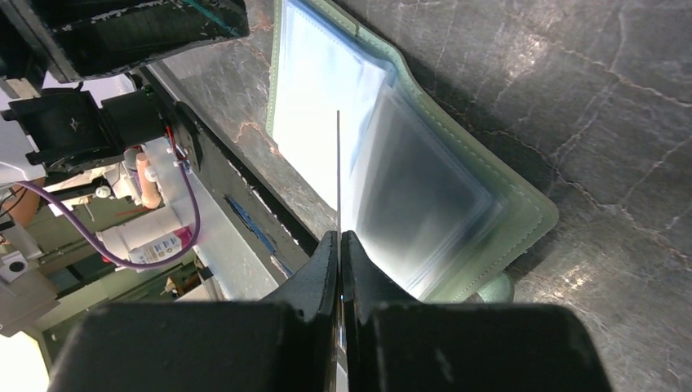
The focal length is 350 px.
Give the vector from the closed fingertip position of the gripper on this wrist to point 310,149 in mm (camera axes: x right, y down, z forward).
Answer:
(-18, -45, 51)

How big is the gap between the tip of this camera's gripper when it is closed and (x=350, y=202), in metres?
0.035

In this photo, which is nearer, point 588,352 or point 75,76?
point 588,352

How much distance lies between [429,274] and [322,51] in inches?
4.25

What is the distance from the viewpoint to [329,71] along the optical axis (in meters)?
0.160

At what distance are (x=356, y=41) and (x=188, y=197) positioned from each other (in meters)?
0.571

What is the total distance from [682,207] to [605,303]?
1.64 inches

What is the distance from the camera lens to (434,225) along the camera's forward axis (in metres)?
0.132

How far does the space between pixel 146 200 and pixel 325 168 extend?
3.086ft

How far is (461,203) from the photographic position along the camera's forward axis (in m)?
0.118

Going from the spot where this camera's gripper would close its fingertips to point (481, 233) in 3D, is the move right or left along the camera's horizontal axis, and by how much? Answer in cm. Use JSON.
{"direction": "right", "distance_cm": 4.7}

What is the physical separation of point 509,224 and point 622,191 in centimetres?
3.0

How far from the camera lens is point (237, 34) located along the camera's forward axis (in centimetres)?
17.8

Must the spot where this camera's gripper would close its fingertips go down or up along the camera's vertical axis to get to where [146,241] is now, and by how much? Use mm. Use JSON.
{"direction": "down", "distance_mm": 79}

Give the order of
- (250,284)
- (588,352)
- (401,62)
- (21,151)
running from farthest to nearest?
(250,284), (21,151), (401,62), (588,352)

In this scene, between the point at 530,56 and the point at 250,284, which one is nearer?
the point at 530,56

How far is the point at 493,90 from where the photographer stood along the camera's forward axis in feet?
0.367

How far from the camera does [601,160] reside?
0.317 ft

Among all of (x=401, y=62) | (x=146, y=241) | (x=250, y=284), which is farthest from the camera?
(x=146, y=241)

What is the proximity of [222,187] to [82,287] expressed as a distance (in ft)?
20.123

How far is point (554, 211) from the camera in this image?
11.2cm

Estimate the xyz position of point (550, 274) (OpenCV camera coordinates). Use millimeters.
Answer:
(74, 28, 125)

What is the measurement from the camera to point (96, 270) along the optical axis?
4923mm

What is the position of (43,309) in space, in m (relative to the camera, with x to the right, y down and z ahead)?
(-0.710, 0.264, 0.825)

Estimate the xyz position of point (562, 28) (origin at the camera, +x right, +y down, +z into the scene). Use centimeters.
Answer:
(5.6, -4.3, 9.0)

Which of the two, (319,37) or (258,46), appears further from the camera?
(258,46)

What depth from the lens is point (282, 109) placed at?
208 mm
